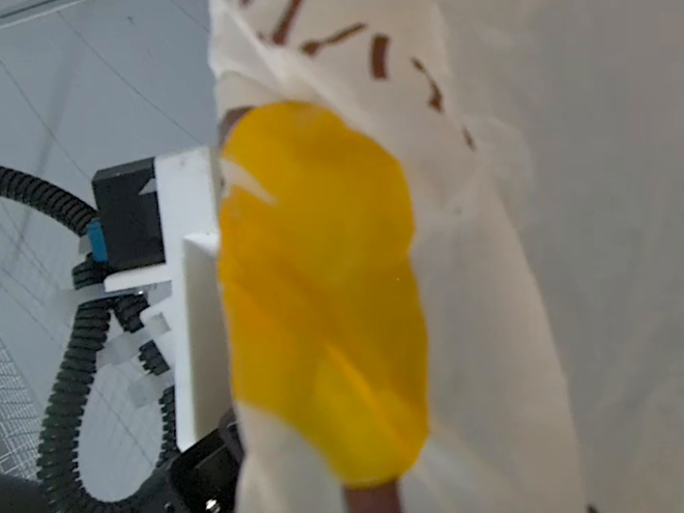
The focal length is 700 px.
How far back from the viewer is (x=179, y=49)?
2.792 ft

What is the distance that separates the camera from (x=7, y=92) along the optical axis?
32.63 inches

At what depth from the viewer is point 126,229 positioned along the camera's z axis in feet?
0.833

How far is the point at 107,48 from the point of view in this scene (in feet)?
2.770

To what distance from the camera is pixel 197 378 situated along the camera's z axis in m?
0.222

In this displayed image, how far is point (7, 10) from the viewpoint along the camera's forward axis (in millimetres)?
819

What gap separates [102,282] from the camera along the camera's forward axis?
10.39 inches

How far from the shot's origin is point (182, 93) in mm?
851

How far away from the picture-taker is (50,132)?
2.717 ft
